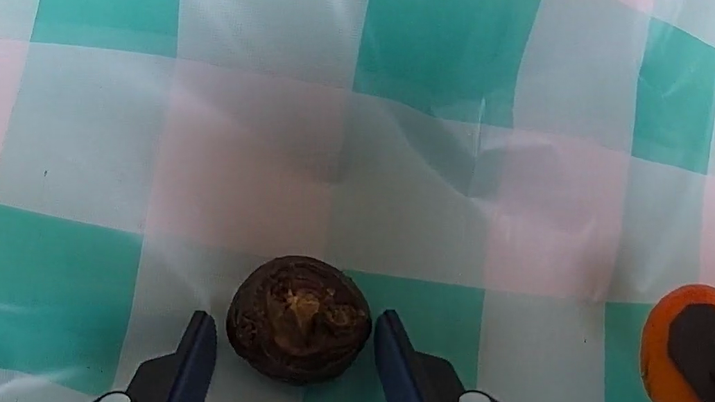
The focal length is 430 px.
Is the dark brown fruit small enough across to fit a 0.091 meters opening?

Yes

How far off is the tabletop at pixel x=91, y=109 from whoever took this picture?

0.122 meters

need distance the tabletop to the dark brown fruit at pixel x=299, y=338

0.094 meters

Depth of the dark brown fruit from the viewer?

0.107 meters

